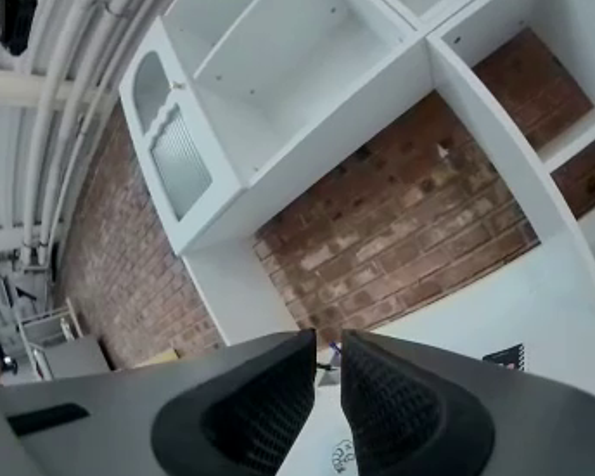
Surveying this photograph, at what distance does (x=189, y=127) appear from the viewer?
0.553 metres

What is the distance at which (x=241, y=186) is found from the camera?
19.64 inches

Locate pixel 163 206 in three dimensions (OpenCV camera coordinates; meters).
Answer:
(-0.354, -0.076, 0.658)

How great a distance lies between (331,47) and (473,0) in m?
0.432

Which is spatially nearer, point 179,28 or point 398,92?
point 398,92

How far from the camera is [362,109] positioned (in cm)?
43.1

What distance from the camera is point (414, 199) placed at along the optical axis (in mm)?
636

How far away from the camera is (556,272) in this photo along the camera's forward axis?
15.93 inches

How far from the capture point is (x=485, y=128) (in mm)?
345

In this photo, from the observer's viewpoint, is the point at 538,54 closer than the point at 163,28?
Yes

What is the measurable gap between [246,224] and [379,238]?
0.374m

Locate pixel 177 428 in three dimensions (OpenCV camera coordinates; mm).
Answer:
(-28, 44, 53)

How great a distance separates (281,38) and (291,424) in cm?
73.1

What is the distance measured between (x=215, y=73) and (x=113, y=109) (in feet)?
4.640

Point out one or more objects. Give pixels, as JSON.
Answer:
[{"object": "pouch", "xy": [336, 461]}]

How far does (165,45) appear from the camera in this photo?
57.7 cm

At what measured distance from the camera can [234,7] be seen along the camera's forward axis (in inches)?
25.85

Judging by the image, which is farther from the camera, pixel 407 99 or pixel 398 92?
pixel 407 99
